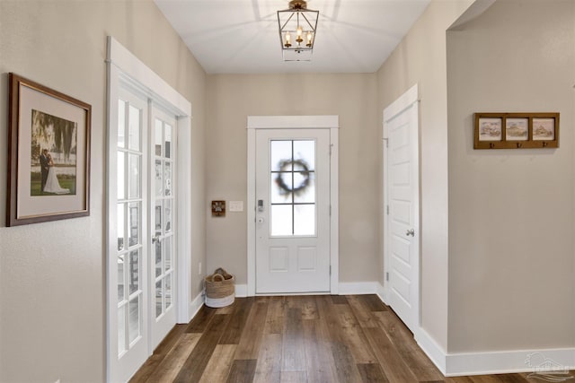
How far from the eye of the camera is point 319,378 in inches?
85.7

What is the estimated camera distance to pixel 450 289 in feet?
7.34

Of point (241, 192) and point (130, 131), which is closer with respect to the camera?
point (130, 131)

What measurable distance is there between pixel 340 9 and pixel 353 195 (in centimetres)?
202

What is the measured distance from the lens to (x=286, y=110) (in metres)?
3.85

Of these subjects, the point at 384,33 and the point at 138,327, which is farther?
the point at 384,33

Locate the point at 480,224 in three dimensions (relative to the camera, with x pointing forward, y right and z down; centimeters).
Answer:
(224, 133, 23)

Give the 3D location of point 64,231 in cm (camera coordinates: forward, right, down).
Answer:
(146, -100, 18)

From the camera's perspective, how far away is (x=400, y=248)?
321cm

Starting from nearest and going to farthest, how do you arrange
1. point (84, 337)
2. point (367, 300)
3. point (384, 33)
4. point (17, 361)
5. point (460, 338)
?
point (17, 361) → point (84, 337) → point (460, 338) → point (384, 33) → point (367, 300)

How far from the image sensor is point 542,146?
7.41 feet

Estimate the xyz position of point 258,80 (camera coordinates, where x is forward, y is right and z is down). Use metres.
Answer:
(3.85, -0.35, -1.32)

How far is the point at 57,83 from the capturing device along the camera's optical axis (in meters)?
1.41

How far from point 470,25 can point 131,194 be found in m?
2.58

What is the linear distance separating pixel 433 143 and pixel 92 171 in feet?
7.39

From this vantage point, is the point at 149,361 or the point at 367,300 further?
the point at 367,300

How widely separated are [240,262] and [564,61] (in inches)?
135

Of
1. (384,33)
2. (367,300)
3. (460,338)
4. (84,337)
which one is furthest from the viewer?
(367,300)

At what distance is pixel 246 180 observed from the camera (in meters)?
3.85

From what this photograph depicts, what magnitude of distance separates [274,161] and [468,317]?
2.47m

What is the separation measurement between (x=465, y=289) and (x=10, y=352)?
8.09 feet

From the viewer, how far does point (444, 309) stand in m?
2.28

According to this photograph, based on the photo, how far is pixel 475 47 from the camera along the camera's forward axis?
223 centimetres
